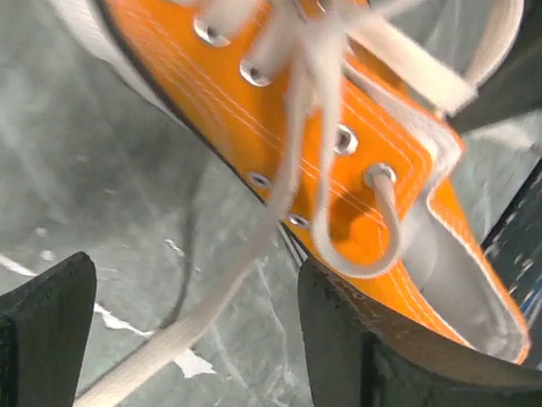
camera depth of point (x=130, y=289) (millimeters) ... 183
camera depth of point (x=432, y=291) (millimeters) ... 187
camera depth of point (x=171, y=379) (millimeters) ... 203
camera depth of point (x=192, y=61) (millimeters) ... 132
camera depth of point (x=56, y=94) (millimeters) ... 152
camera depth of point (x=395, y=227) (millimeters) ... 156
